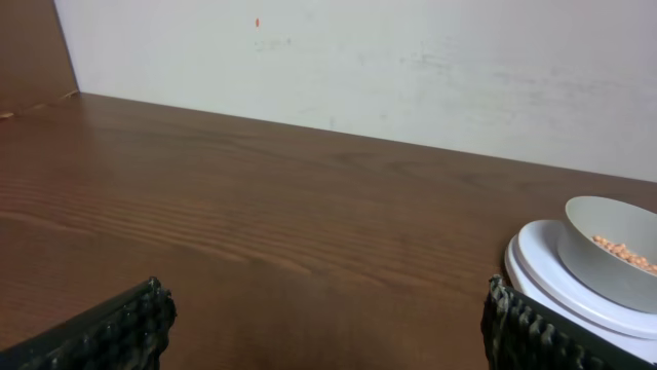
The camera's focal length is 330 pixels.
How far does the camera sit from the bowl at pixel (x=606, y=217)? Give it in centimeters.
Roughly 33.6 cm.
Robot, how far forward along the gripper's pointing direction is the white scale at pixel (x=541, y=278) from your fingertips? Give it in centimeters.
Roughly 15.7 cm.
Sideways, where's the white scale compared to the fingertips? Give it in centimeters.
Right 18.8 cm.
